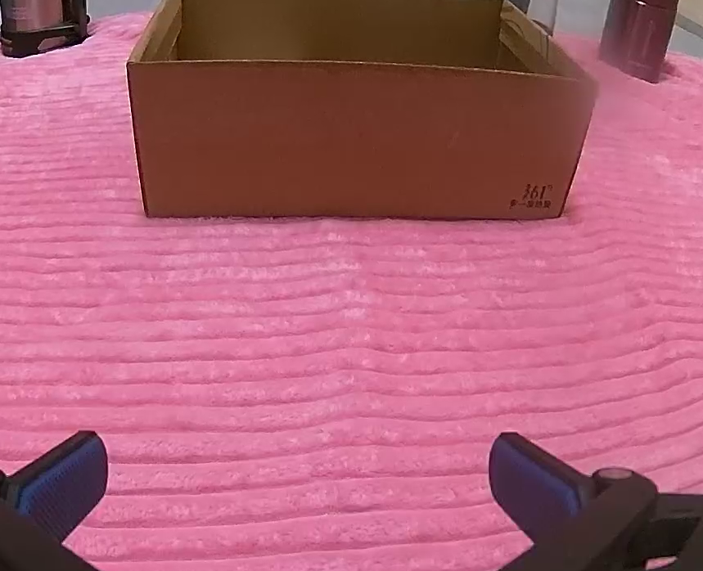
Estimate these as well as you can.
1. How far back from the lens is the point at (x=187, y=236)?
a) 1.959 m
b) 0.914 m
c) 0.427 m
c
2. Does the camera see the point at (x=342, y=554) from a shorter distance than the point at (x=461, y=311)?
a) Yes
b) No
a
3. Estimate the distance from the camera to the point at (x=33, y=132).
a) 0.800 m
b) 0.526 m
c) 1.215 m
b
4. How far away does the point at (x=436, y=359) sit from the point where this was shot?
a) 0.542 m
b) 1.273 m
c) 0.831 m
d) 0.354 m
d
